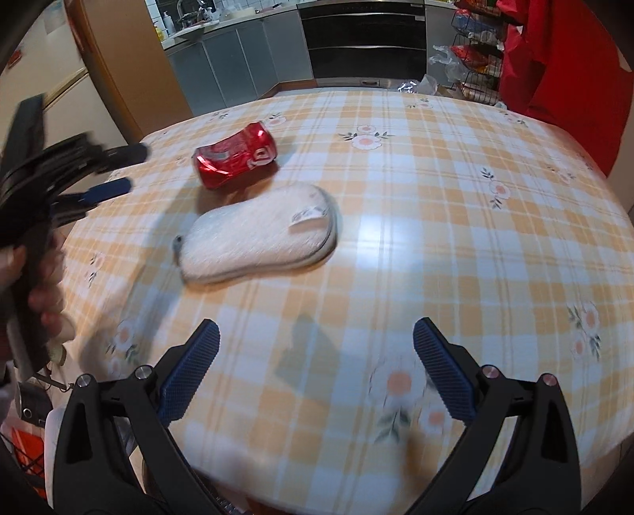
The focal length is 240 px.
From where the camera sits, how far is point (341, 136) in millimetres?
306

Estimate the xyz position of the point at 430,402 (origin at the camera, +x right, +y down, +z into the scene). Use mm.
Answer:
(75, 99, 127)

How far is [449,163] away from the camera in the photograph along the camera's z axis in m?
0.24

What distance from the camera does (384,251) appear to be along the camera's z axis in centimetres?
19.7

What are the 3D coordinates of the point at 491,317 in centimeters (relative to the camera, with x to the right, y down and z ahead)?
(13.4, 4.9, 14.8)

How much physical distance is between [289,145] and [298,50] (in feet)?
6.04

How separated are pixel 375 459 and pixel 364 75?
2105mm

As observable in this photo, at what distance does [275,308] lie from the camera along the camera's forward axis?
0.18 meters

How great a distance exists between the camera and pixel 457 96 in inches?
36.94

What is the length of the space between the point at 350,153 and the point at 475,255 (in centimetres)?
18.5

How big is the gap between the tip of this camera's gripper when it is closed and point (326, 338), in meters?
0.04

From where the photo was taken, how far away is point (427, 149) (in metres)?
0.26

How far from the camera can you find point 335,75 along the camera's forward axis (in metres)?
1.59

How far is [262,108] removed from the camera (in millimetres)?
423

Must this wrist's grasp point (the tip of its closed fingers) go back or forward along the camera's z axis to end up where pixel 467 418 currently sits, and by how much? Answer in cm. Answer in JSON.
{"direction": "back", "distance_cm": 7.5}

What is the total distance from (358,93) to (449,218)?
33.8 centimetres

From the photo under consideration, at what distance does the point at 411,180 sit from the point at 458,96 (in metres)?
1.24

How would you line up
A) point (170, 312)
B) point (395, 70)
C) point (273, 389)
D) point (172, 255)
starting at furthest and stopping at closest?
point (395, 70), point (172, 255), point (170, 312), point (273, 389)

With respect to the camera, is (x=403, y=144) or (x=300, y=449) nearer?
(x=300, y=449)

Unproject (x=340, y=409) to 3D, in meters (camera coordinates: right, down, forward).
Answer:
(0.015, 0.102, 0.137)

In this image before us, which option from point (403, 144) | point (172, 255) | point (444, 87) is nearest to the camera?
point (172, 255)

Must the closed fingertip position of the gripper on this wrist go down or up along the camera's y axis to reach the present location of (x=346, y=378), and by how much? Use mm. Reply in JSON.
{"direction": "down", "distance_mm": 47}

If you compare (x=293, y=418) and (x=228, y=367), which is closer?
(x=293, y=418)

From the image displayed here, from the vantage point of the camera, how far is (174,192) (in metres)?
0.31

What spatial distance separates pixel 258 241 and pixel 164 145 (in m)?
0.46

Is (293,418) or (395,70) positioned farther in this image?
(395,70)

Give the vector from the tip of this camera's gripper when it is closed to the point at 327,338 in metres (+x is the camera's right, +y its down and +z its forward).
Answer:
(0.006, 0.024, 0.037)
